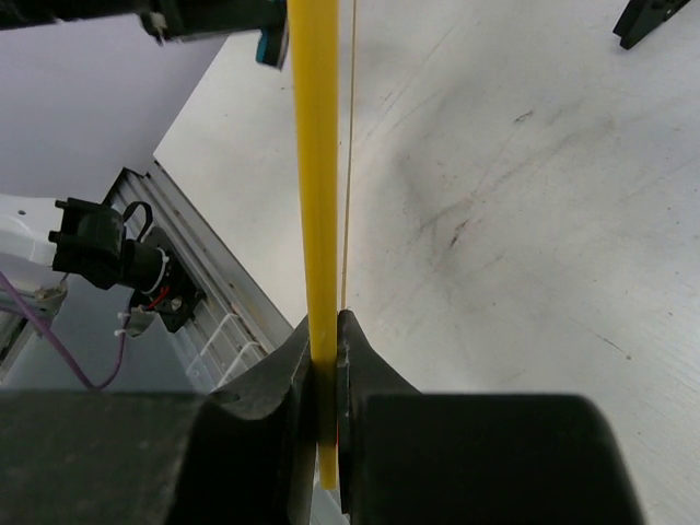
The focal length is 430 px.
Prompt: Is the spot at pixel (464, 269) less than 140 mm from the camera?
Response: No

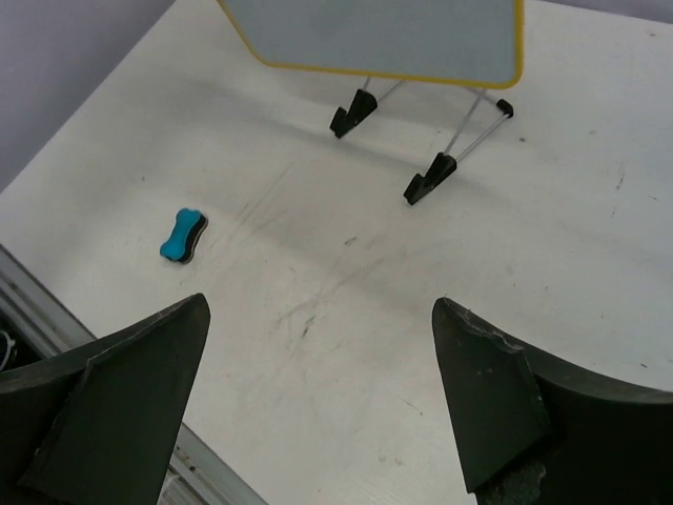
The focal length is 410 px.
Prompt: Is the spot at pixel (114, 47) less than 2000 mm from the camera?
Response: Yes

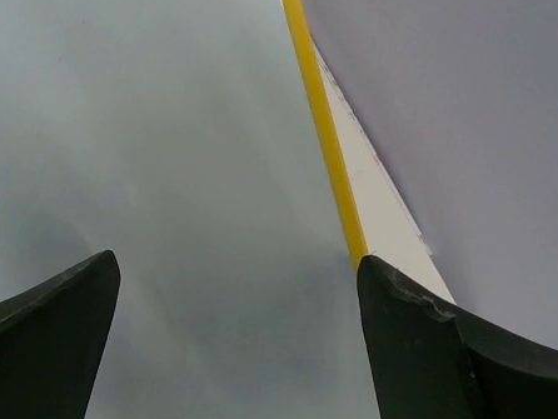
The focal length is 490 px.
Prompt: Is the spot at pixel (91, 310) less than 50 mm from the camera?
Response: No

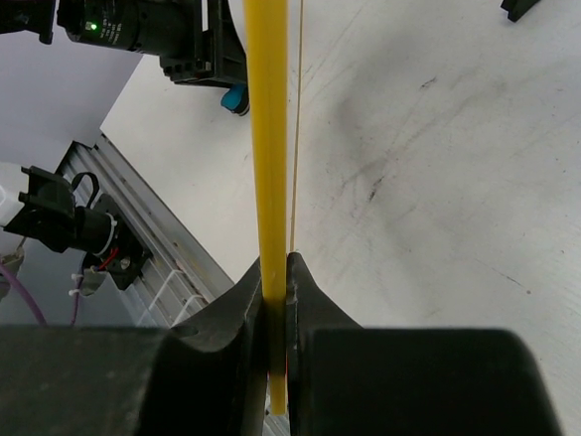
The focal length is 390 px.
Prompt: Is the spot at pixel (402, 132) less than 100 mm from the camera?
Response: No

